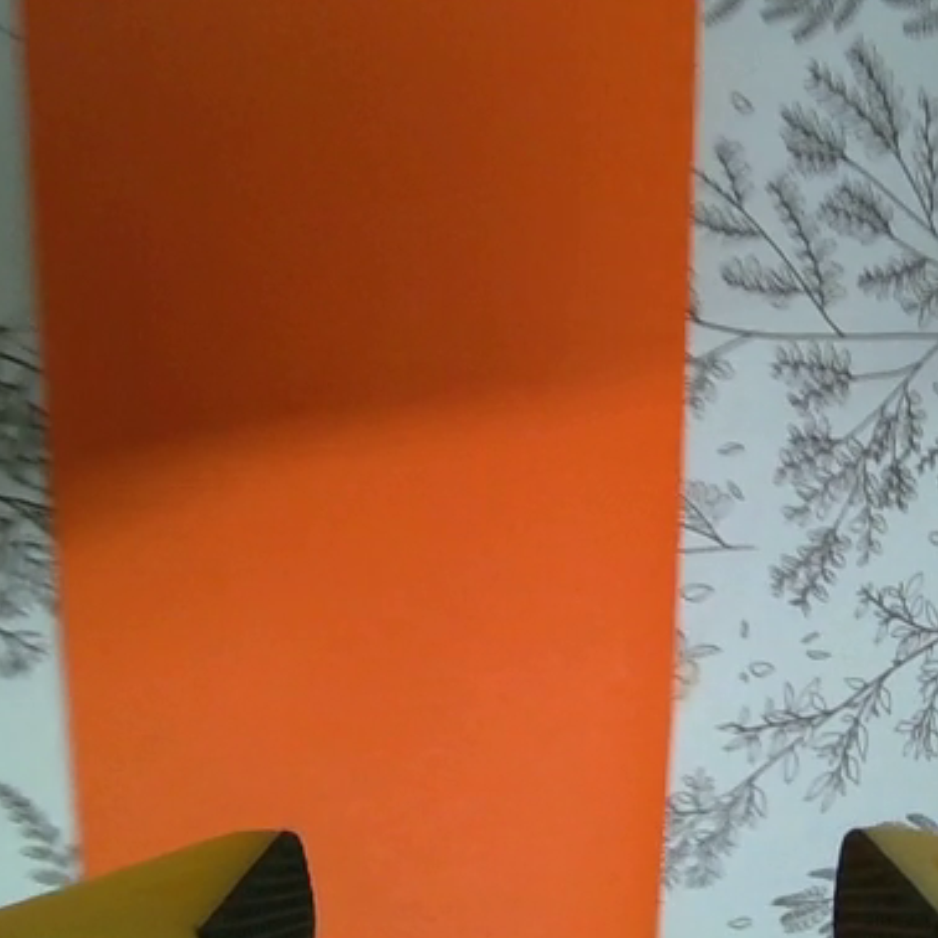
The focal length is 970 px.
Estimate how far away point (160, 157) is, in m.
0.131
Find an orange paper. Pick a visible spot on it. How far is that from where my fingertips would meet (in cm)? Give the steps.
Where the fingertips would meet: pixel (572, 874), depth ≈ 9.4 cm
Orange paper: pixel (361, 177), depth ≈ 14.3 cm
Ahead = object depth − fingertip depth = 14.3 − 9.4 = 4.9 cm
Right of the fingertips ≈ -3.0 cm
Down from the fingertips ≈ -8.5 cm
Total distance = √(ahead² + right² + down²) = √(4.9² + (-3.0)² + (-8.5)²) = 10.3 cm
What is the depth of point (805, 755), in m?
0.200
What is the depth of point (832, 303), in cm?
18.3
